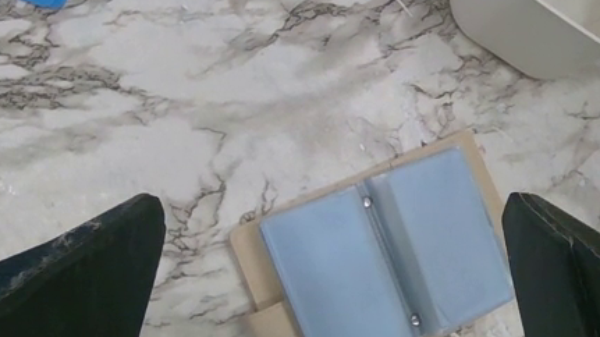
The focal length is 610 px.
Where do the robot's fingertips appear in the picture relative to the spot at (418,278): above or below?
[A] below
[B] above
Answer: [B]
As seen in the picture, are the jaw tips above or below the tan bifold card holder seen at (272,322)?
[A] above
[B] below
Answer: [A]
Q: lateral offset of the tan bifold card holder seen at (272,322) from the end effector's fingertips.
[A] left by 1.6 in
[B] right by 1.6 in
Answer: [A]
